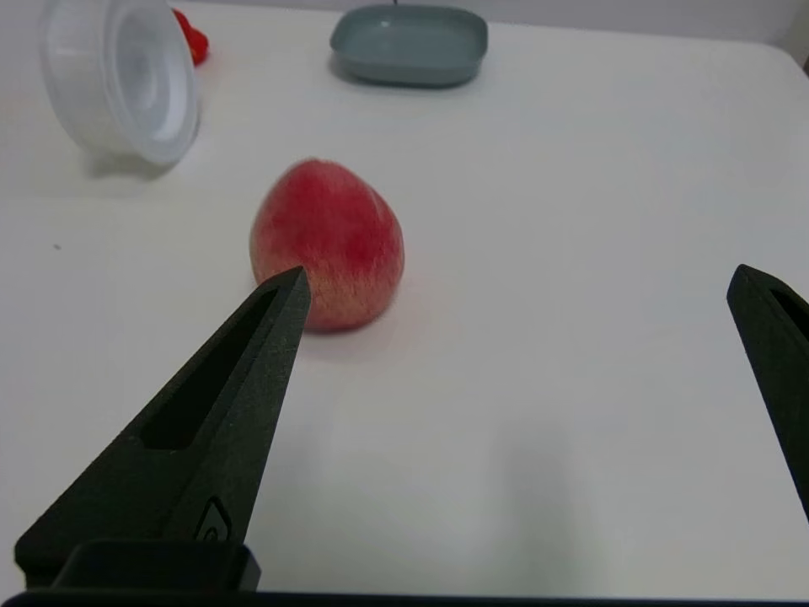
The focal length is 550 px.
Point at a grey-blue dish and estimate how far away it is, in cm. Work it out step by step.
Pixel: (408, 45)
Opposite edges: (330, 42), (486, 48)
Span in the image = √((486 − 330)² + (48 − 42)²) = 156 px
Physical span ≈ 13.8 cm
Distance from the camera = focal length × physical span ÷ span in the image = 550 × 13.8 ÷ 156 = 48.7 cm
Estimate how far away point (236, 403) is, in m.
0.081
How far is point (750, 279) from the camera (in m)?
0.110
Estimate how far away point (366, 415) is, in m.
0.244
